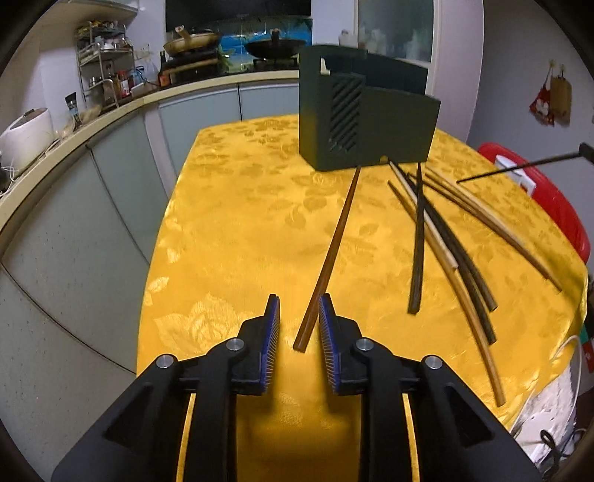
farther from lens, pixel x=424, y=182 or pixel x=466, y=255: pixel x=424, y=182
pixel x=246, y=270–pixel x=281, y=283 distance: 0.030 m
pixel x=281, y=283 distance from lens: 0.165 m
estimated depth of pixel x=246, y=270: 0.173 m
pixel x=115, y=340 rearward offset from pixel x=322, y=262: 0.278 m
depth of pixel x=443, y=109: 0.710 m
